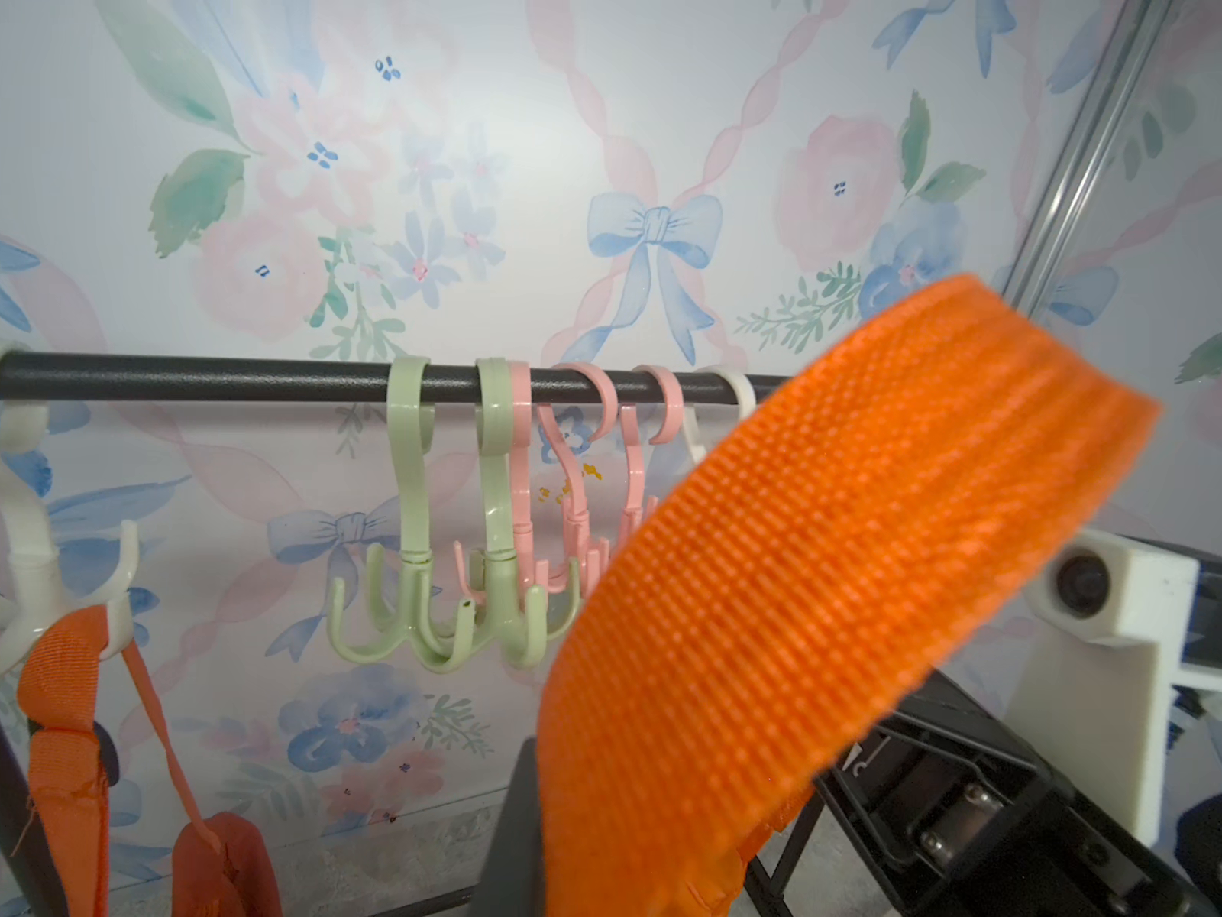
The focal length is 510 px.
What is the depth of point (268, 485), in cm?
44.0
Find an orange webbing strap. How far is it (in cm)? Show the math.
Position in the image: (855, 529)
Endpoints: (546, 866), (1041, 331)
Size in pixels = sqrt((1041 - 546)^2 + (866 - 331)^2) = 729 px
True size: about 8.8 cm
Distance = focal length * true size / size in pixels = 510 * 8.8 / 729 = 6.2 cm
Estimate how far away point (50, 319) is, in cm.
34.5
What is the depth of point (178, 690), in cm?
47.9
